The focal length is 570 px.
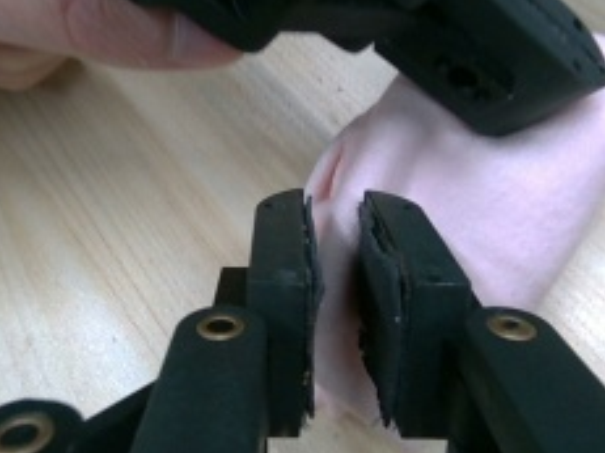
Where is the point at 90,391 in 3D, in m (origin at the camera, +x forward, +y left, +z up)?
(0.130, 0.049, -0.038)

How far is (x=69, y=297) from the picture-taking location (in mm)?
139

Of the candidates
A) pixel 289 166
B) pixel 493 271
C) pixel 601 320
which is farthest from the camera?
pixel 289 166

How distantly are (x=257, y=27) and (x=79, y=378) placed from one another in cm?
9.4

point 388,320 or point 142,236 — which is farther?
point 142,236

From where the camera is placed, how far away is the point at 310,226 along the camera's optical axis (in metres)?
0.088

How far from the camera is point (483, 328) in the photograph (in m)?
0.069

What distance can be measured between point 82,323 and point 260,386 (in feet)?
0.301

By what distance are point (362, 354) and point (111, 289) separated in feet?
0.247

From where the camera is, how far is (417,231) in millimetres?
83

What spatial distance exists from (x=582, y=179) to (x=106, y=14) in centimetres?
9.2

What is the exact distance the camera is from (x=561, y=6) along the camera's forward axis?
105 mm

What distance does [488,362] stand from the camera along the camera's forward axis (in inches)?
2.46

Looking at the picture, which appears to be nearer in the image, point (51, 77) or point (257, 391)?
point (257, 391)

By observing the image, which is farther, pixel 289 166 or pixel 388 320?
pixel 289 166

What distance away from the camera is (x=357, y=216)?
0.093m

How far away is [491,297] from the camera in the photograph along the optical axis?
0.095m

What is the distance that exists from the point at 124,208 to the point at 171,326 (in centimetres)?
3.5

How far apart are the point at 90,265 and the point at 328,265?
0.249 feet

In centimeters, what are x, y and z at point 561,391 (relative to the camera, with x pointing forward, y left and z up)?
(5.8, -2.6, -1.6)

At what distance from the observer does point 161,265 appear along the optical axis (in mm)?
140

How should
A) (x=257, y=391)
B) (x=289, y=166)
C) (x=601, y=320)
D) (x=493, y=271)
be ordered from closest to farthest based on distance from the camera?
(x=257, y=391), (x=493, y=271), (x=601, y=320), (x=289, y=166)

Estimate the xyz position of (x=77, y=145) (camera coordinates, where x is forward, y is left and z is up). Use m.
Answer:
(0.157, 0.063, 0.023)
